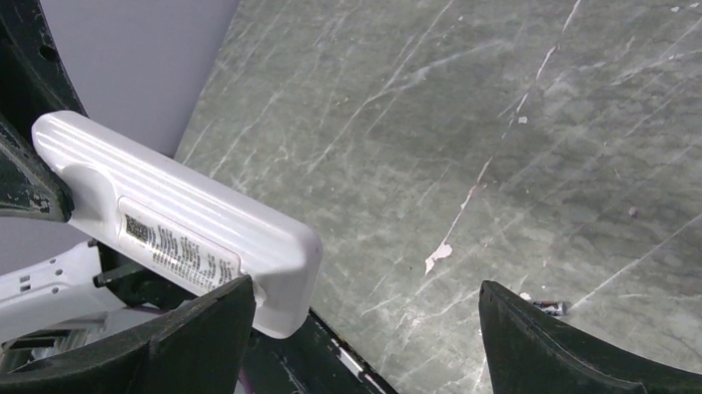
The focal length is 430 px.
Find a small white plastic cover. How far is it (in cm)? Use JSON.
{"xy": [198, 231], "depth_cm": 15.2}
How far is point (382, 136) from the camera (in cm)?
43.7
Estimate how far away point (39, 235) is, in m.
0.643
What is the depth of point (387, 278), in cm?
40.6
